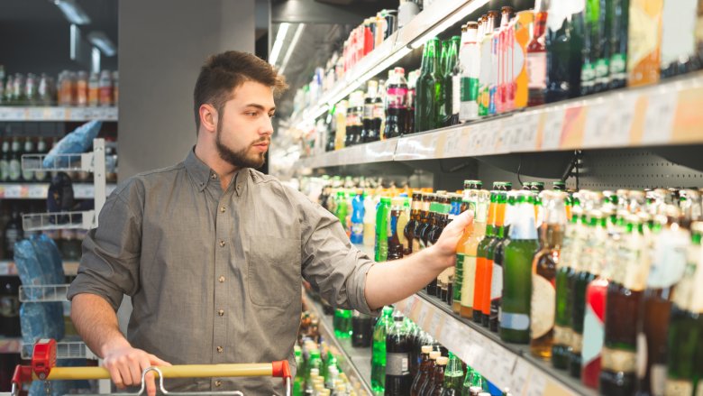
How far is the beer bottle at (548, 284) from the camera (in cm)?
159.1
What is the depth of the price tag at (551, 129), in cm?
135.2
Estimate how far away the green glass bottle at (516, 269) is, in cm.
169.1
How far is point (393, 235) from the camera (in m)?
3.014
